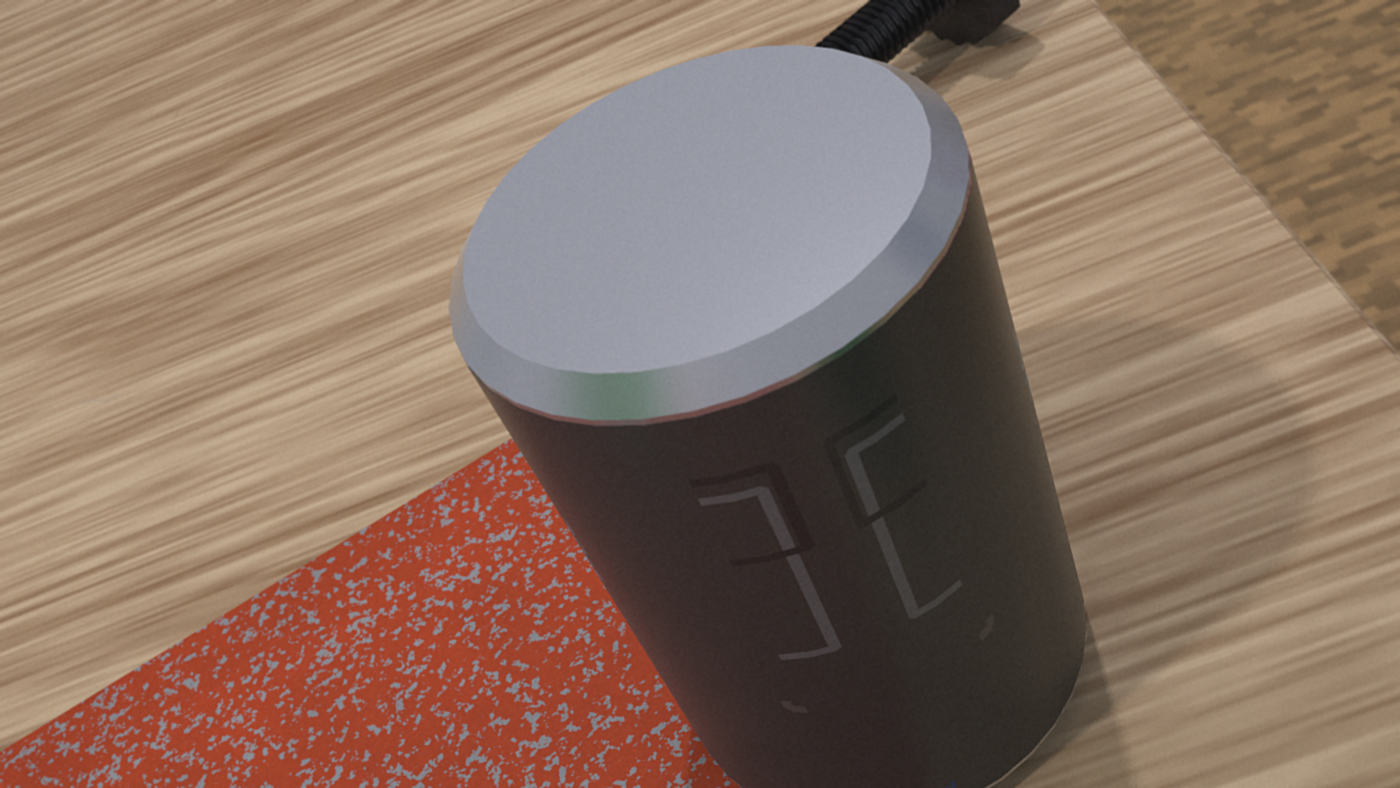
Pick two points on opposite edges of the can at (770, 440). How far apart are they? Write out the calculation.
Real size ≈ 7.0 cm
Opposite edges: (549, 497), (1026, 376)
Size in the image = √((1026 − 549)² + (497 − 376)²) = 492 px
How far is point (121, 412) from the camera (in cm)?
40.7
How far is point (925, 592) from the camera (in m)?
0.20
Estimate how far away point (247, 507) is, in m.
0.36
